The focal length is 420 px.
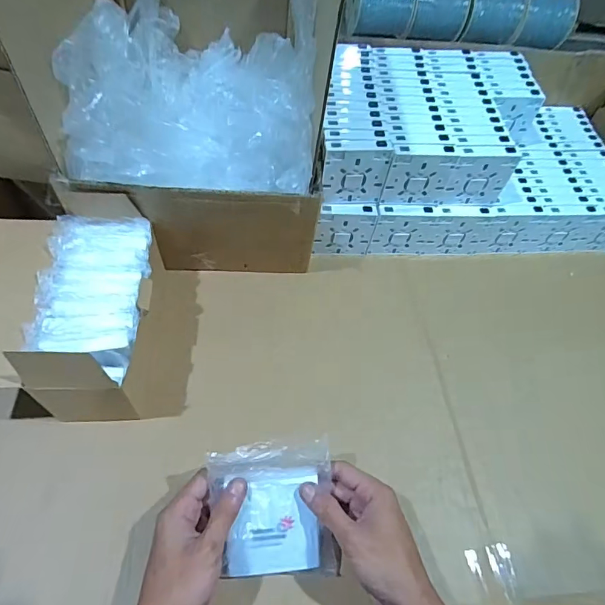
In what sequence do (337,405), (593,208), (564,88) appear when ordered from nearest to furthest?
(337,405), (593,208), (564,88)

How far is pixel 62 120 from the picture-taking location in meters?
0.448

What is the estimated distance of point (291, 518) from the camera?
381 millimetres

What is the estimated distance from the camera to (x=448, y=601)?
41.0cm

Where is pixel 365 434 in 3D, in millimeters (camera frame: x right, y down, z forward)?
(75, 158, 498)

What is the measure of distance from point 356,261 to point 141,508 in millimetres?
433

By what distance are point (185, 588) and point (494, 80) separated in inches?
29.27

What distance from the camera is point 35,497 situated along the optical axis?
1.421ft

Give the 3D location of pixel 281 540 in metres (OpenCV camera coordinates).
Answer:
(-0.019, 0.216, 0.379)

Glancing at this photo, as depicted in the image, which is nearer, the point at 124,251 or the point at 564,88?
the point at 124,251

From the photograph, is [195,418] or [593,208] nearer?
[195,418]

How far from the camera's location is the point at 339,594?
15.60 inches

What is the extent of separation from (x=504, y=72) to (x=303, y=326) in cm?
50.4

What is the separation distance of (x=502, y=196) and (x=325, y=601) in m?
0.568

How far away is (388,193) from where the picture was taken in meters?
0.579

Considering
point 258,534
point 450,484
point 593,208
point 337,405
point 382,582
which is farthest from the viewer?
point 593,208

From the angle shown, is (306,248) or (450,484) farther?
(306,248)

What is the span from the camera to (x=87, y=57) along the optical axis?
1.545ft

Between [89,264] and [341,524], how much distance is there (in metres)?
0.372

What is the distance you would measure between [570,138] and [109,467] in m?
0.862

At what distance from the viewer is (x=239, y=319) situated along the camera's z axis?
22.83 inches

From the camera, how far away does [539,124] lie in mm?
748

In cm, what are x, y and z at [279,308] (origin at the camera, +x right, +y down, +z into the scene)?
(-3.3, 0.9, 60.3)
